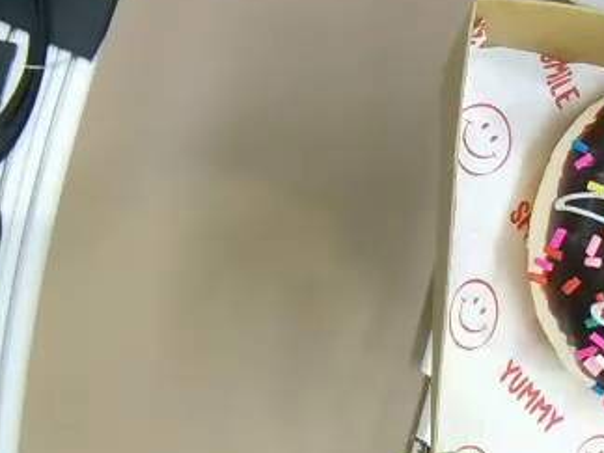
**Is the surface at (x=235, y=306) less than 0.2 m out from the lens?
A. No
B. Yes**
A. No

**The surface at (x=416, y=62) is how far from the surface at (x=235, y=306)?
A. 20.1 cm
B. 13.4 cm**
A. 20.1 cm

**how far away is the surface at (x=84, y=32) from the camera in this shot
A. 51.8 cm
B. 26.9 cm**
A. 51.8 cm

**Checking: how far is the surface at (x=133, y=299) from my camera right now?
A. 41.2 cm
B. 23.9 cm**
A. 41.2 cm

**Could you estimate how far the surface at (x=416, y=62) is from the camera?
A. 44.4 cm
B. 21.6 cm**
A. 44.4 cm

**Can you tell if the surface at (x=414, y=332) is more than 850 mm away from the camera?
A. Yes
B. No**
B. No

